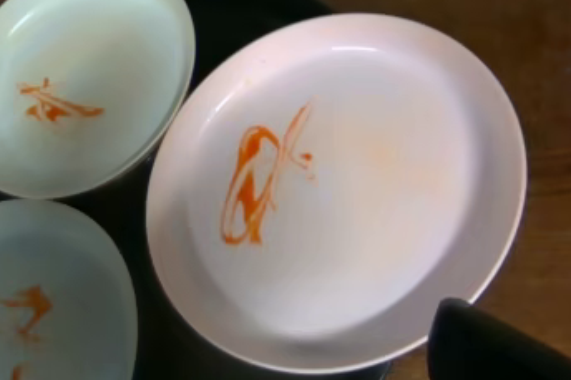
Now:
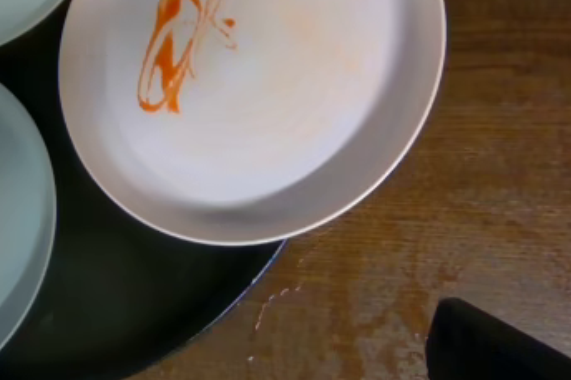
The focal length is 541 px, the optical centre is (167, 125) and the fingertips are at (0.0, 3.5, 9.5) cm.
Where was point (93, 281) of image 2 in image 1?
out of view
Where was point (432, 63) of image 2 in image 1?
[513, 182]
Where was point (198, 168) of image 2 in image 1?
[282, 299]
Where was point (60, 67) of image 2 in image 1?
[148, 203]
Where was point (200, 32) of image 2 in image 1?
[279, 167]
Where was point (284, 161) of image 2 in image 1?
[371, 288]
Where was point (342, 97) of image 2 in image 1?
[425, 220]
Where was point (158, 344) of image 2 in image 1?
out of view
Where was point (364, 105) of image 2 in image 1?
[450, 228]
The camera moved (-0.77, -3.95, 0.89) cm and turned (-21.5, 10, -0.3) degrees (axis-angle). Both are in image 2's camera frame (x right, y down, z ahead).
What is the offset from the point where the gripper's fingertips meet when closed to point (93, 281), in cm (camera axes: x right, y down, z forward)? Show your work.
Same point in image 1: out of view, so can't triangulate
Depth ≈ 28.7 cm
Right of the camera = (x − centre x) × depth ÷ focal length = (93 − 167) × 28.7 ÷ 541 = -3.9 cm
Down from the camera = (y − centre y) × depth ÷ focal length = (281 − 125) × 28.7 ÷ 541 = 8.3 cm
Offset = (right, down, depth) − fingertips = (-3.9, 8.3, 28.7) − (0.0, 3.5, 9.5) = (-3.9, 4.8, 19.2) cm
Would the fingertips close on that exact spot? no
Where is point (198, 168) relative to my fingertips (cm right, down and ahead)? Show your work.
Same point in image 1: (282, 299)
Lens distortion: small
Corrected for the turn = (282, 299) rotated by (21.5, -10, 0.3) degrees = (182, 89)
Disparity in y = 89 − 168 = -79 px
Pixels from centre = 89 − 125 = -36 px
Depth = (focal length × move down − pixels from centre × move ahead) ÷ disparity = (541 × (-3.95) − (-36) × 0.89) ÷ (-79) = (-2136.95 − (-32.04)) ÷ (-79) = -2104.91 ÷ (-79) = 26.6 cm
Right of the camera = (x − centre x) × depth ÷ focal length = (198 − 167) × 26.6 ÷ 541 = 1.5 cm
Down from the camera = (y − centre y) × depth ÷ focal length = (168 − 125) × 26.6 ÷ 541 = 2.1 cm
Offset = (right, down, depth) − fingertips = (1.5, 2.1, 26.6) − (0.0, 3.5, 9.5) = (1.5, -1.4, 17.1) cm
Would the fingertips close on that exact spot? no
